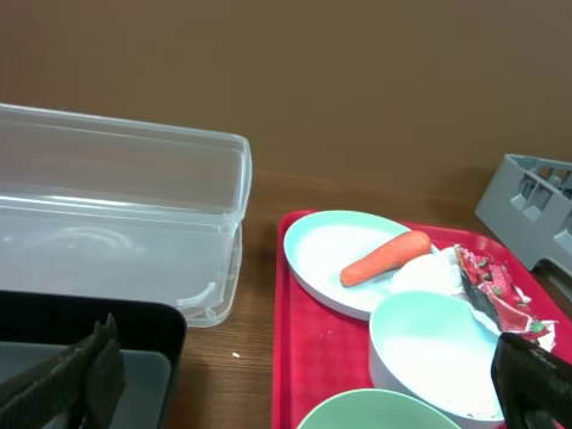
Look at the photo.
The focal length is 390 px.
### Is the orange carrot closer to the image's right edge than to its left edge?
Yes

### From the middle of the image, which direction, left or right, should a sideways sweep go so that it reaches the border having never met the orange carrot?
Left

